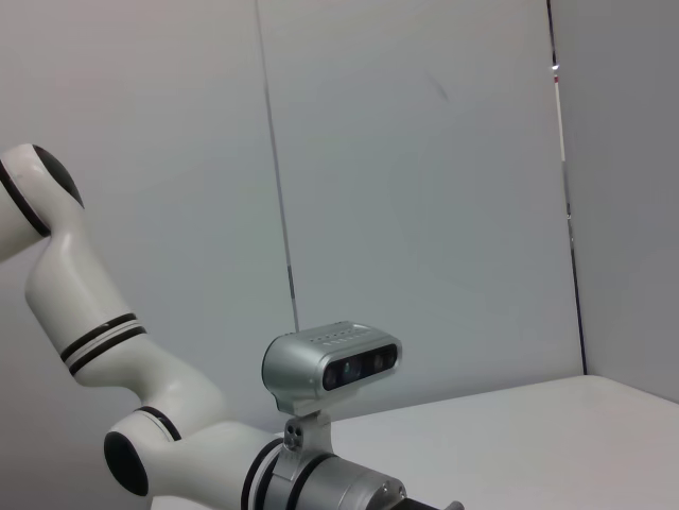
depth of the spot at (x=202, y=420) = 17.1 inches
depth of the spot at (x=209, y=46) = 32.8 inches
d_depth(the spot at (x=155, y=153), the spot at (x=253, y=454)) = 17.1 inches
